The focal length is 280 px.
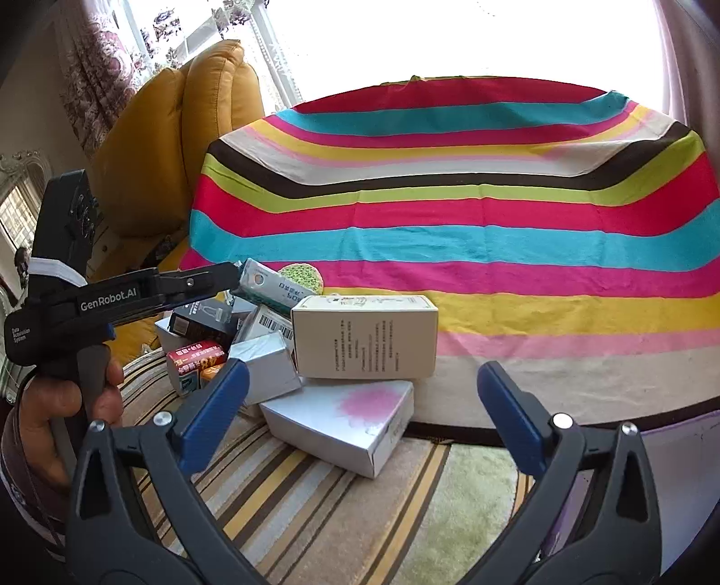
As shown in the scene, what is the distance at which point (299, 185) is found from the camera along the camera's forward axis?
1.719ft

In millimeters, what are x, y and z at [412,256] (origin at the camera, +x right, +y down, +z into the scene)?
(55, -27, 310)

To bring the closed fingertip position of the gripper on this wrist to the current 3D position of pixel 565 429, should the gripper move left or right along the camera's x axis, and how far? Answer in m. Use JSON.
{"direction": "right", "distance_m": 0.059}

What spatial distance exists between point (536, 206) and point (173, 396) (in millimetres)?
489

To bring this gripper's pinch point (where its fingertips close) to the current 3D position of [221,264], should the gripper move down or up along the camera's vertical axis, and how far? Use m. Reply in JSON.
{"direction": "up", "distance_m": 0.047}

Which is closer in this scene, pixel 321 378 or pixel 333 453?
pixel 333 453

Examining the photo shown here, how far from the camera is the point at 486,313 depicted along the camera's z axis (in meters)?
0.234

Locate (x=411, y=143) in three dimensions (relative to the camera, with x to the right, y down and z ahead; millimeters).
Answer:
(102, -292, 536)

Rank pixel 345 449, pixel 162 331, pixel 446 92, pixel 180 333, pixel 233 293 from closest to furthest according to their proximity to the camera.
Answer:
pixel 345 449, pixel 233 293, pixel 180 333, pixel 162 331, pixel 446 92

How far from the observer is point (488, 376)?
0.323 ft

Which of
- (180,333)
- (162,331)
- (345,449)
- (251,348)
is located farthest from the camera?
(162,331)

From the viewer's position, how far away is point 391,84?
507 mm

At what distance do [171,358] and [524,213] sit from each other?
430mm

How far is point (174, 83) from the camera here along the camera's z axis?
387 millimetres

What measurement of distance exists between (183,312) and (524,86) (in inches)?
27.58

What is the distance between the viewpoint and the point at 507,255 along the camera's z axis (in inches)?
10.70

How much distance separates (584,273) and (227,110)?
0.674 metres

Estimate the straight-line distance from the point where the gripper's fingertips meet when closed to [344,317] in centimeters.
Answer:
5.0

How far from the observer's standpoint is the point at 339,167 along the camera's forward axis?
541 millimetres

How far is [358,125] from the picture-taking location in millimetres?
574

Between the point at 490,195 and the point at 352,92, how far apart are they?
0.428 metres

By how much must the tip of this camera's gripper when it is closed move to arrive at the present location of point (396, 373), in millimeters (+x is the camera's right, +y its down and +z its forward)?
(21, 27, 51)

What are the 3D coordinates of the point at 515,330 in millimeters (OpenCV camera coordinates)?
(133, 43, 214)

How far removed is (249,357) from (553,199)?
413 mm

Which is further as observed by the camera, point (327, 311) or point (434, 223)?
point (434, 223)

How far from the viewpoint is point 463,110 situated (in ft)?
1.571

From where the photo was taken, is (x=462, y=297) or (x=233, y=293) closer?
(x=233, y=293)
